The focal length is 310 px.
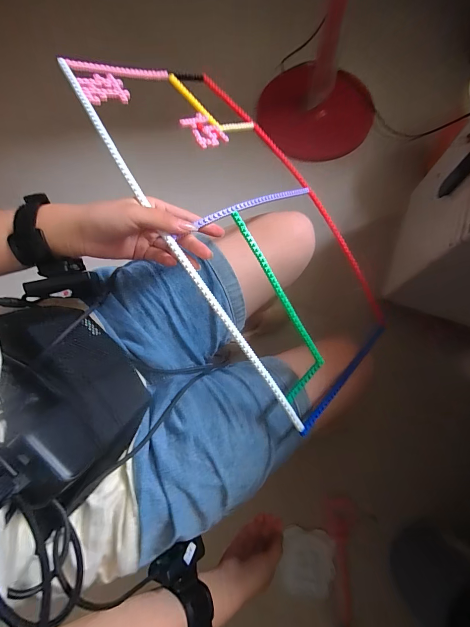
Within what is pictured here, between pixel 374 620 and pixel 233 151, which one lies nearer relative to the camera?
pixel 374 620

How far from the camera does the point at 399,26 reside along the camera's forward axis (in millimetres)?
1300

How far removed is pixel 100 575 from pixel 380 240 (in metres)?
1.055

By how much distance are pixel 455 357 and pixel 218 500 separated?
838 mm

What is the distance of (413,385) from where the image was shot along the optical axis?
963mm

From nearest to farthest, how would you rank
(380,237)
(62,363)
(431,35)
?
(62,363)
(380,237)
(431,35)

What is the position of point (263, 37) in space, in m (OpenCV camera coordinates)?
(0.096, -0.945, 1.051)

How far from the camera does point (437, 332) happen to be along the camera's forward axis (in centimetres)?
89.8

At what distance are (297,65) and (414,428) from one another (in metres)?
1.316

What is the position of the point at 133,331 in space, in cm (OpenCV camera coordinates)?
(-12.5, 2.2, 37.5)

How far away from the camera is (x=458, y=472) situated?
789mm

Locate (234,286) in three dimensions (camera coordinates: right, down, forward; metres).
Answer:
(0.000, -0.036, 0.413)

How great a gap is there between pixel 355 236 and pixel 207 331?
827 mm

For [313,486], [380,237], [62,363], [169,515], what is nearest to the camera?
[62,363]

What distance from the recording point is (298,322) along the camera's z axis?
0.376 meters

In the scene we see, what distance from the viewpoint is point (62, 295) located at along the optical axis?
337 millimetres

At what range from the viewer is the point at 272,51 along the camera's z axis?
1.085 m

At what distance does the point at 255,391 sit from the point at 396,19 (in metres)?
1.763

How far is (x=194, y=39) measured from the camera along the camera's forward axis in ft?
3.888

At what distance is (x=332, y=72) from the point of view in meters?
1.097

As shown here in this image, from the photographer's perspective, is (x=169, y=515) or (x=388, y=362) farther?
(x=388, y=362)

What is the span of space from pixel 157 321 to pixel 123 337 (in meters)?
0.044
